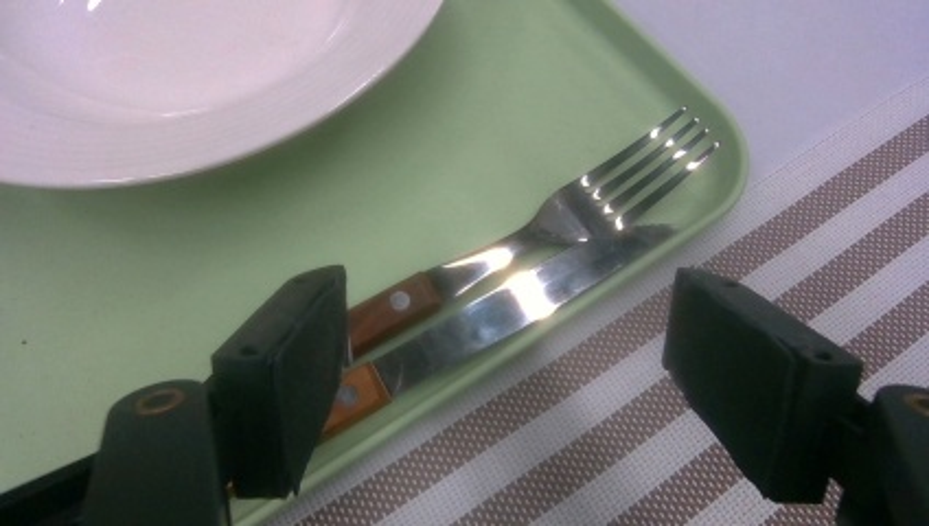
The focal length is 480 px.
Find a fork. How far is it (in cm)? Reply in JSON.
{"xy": [599, 204], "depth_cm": 16.9}
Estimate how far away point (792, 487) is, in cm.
6.9
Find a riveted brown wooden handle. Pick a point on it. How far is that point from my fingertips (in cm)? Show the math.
Where the fingertips would meet: pixel (501, 290), depth ≈ 11.2 cm
Riveted brown wooden handle: pixel (408, 301), depth ≈ 14.6 cm
Ahead = object depth − fingertip depth = 14.6 − 11.2 = 3.4 cm
Right of the fingertips ≈ -2.6 cm
Down from the fingertips ≈ 0.5 cm
Straight-line distance = √(ahead² + right² + down²) = √(3.4² + (-2.6)² + 0.5²) = 4.3 cm
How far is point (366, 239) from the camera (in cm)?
16.6
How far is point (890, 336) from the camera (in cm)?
15.0
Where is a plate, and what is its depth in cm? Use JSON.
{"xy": [156, 88], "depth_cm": 18.8}
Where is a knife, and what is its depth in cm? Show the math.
Position in the image: (537, 290)
Edge pixels: (479, 298), (501, 338)
Size in the image = √((501 − 479)² + (338 − 298)²) = 46 px
Real size ≈ 1.4 cm
Depth = focal length × real size / size in the image = 480 × 1.4 / 46 = 14.6 cm
